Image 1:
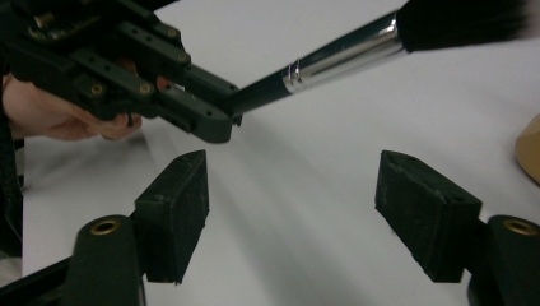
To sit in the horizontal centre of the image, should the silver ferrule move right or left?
left

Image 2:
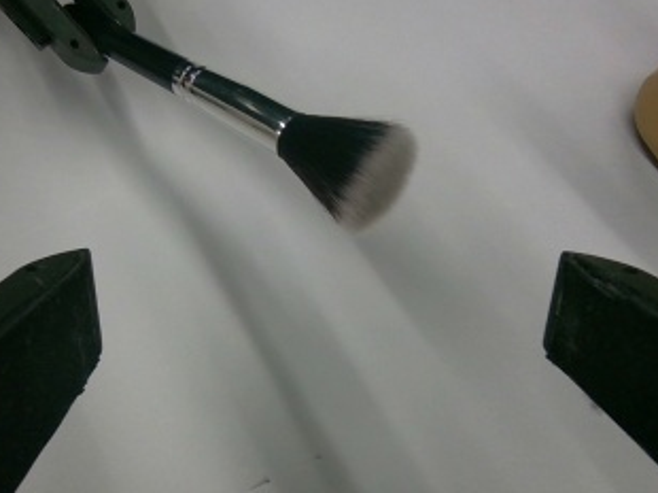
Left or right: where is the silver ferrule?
left

